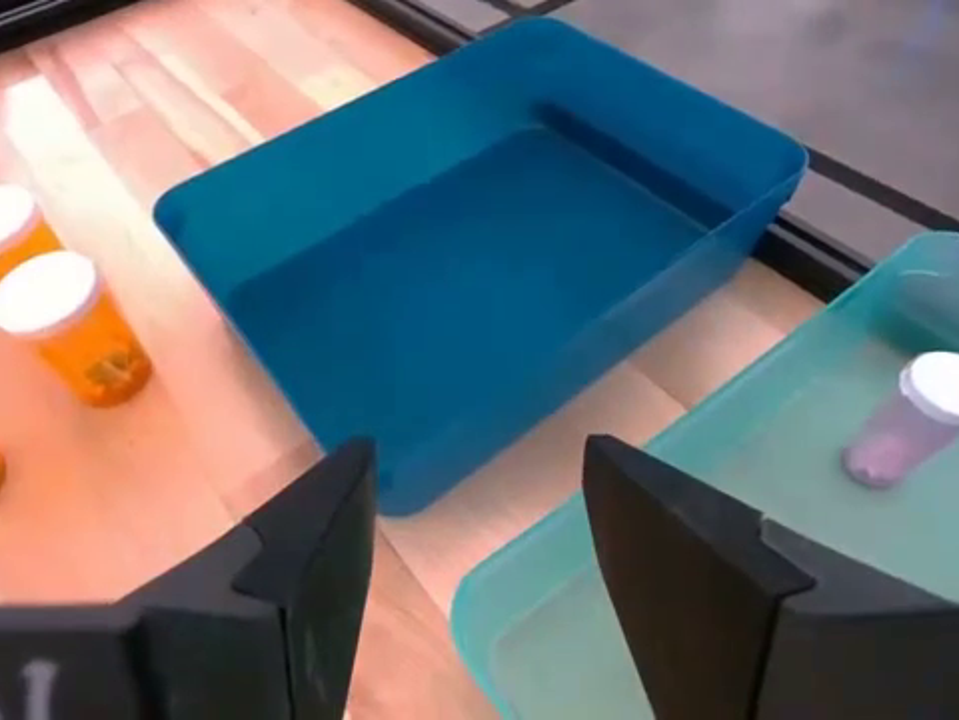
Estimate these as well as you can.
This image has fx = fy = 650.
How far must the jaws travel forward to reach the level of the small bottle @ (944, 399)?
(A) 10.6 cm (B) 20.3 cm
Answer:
(A) 10.6 cm
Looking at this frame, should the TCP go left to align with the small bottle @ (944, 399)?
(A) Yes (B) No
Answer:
(B) No
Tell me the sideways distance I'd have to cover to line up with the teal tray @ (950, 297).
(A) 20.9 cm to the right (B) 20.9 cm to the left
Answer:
(A) 20.9 cm to the right
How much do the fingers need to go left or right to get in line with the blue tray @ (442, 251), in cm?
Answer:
0.2 cm to the left.
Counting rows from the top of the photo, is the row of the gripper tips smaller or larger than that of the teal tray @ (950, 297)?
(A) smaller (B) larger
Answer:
(B) larger
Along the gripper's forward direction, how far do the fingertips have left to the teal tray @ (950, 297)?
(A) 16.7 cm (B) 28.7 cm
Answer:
(A) 16.7 cm
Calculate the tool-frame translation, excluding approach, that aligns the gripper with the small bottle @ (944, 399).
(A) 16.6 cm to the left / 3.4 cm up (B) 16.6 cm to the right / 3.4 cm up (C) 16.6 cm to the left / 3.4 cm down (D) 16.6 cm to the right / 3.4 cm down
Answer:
(D) 16.6 cm to the right / 3.4 cm down
